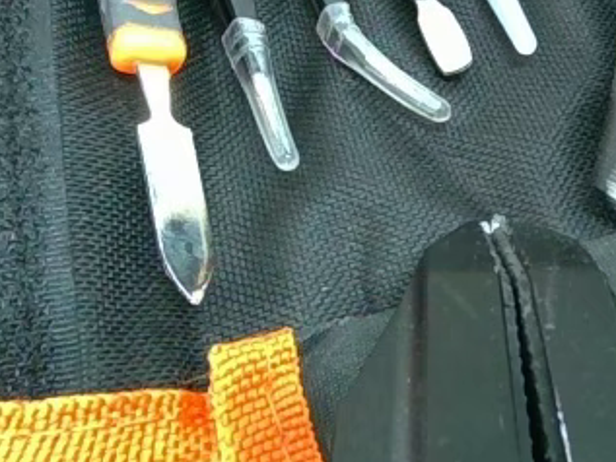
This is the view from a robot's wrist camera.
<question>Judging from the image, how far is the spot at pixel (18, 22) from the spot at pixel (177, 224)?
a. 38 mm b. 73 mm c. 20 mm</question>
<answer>a.</answer>
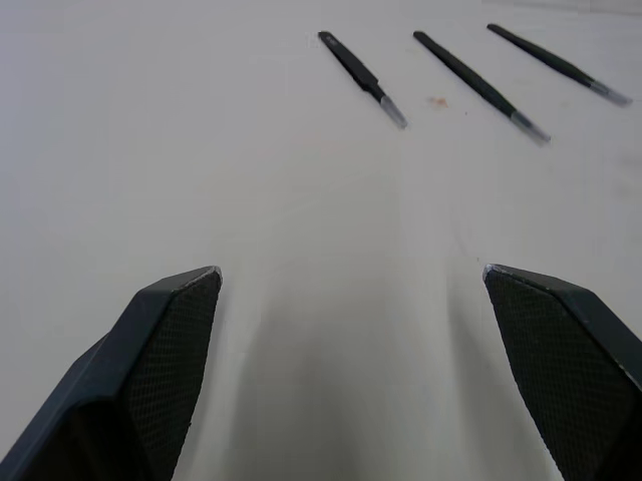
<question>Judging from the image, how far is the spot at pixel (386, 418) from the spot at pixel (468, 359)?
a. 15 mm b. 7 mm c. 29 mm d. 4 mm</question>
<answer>c.</answer>
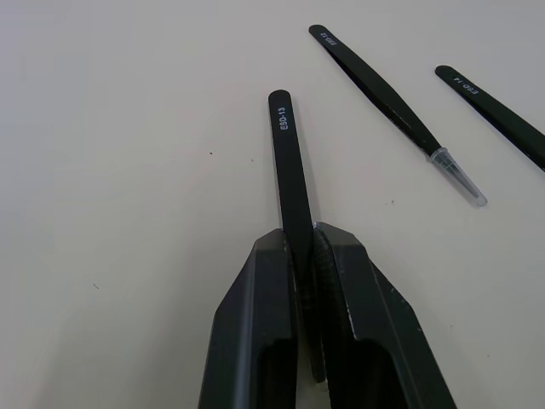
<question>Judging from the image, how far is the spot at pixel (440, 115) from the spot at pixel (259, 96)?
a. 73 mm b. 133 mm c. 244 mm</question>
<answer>a.</answer>
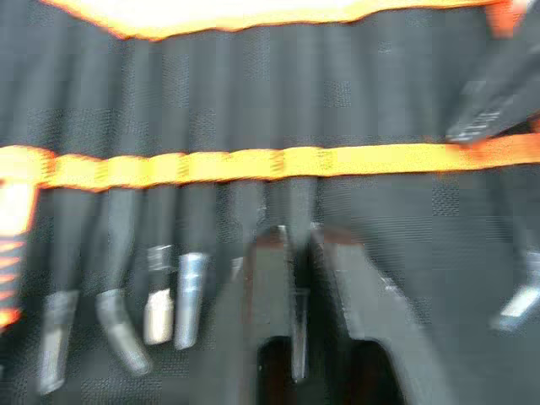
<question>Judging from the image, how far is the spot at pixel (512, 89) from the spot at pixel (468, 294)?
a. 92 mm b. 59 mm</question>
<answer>b.</answer>
